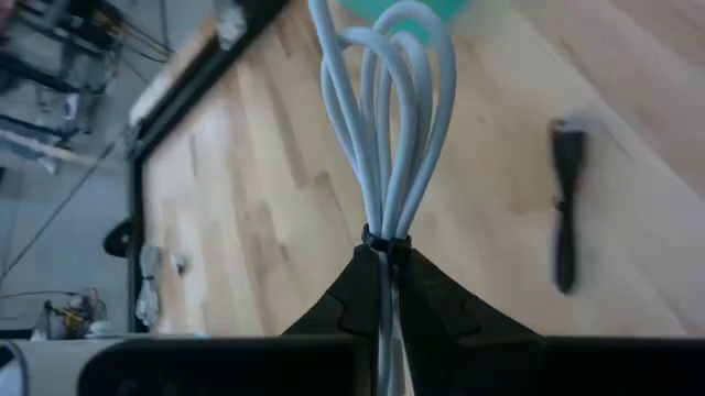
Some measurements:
1. Quick one: depth of the spot at pixel (60, 271)?
It's 3.022 meters away.
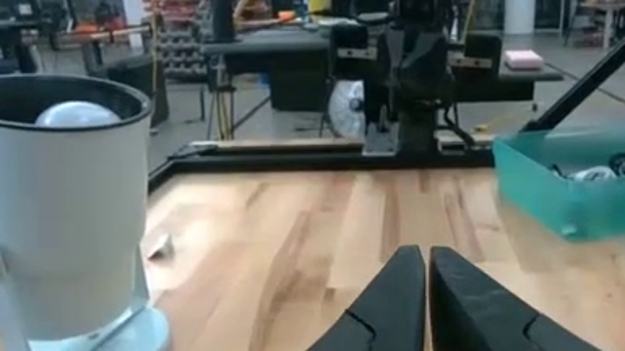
2. Quick one: depth of the spot at pixel (469, 249)?
It's 0.415 meters away.
